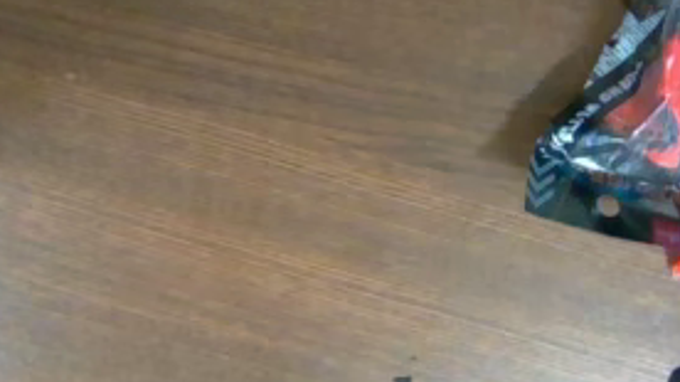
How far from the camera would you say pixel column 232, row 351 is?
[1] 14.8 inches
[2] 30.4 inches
1

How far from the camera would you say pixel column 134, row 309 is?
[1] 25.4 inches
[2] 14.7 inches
2

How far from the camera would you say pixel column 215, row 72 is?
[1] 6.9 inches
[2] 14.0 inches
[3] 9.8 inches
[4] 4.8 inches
2

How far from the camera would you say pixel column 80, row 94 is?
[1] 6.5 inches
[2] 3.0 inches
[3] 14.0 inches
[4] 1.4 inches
3

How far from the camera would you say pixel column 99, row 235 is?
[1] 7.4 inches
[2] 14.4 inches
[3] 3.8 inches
2

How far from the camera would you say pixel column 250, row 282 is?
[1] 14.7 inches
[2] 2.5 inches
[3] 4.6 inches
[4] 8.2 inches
1

